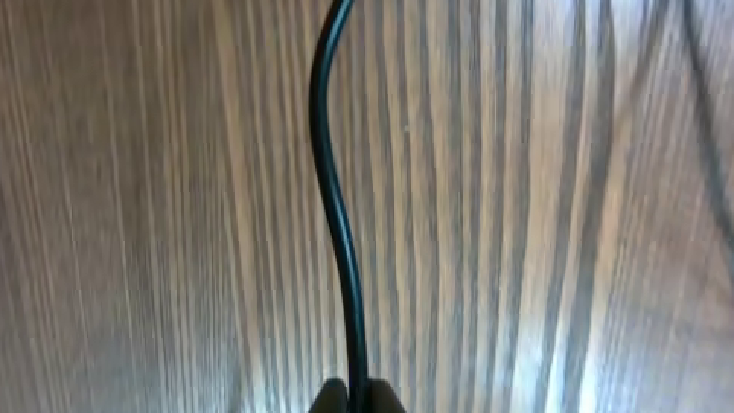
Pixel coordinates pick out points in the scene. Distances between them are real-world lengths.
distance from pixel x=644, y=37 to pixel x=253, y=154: 5.8 inches
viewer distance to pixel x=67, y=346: 7.2 inches
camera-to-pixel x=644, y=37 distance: 7.1 inches
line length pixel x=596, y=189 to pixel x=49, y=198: 7.9 inches
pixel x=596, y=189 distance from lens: 7.6 inches
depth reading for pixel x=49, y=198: 6.7 inches
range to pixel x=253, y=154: 6.9 inches
